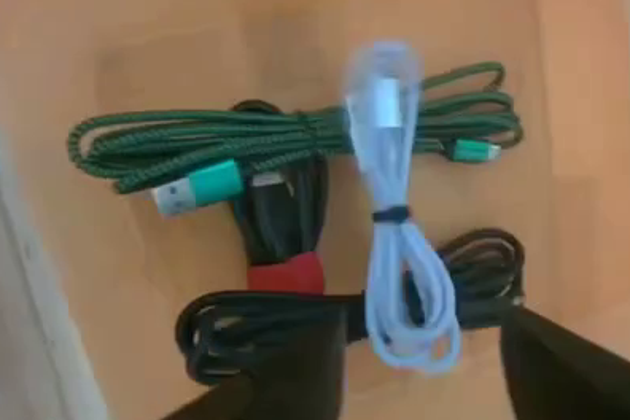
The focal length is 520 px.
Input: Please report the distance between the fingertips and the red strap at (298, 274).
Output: 9.9 cm.
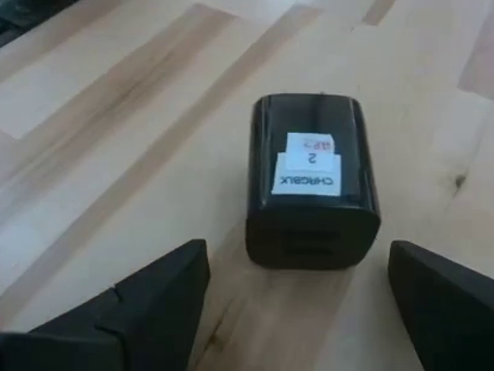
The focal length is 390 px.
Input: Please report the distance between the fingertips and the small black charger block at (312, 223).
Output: 2.1 cm.
